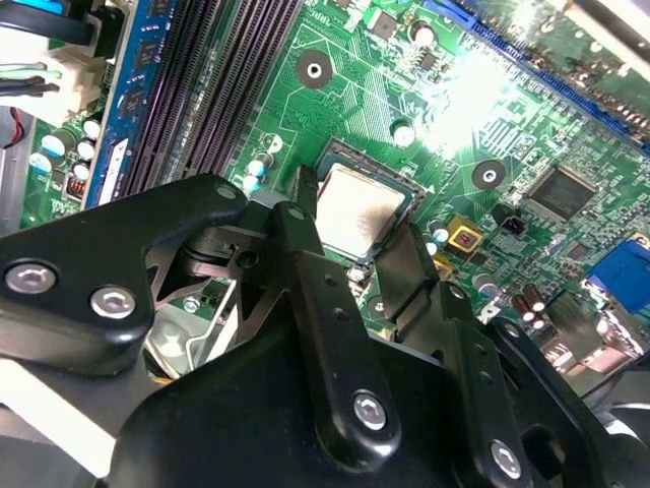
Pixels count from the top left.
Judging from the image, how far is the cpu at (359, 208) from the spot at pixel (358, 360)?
9.0 centimeters

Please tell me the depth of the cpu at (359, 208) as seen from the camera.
15.6 centimeters or so.

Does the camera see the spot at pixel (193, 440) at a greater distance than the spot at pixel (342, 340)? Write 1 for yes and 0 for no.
0

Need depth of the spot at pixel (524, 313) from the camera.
17.3 centimeters from the camera.

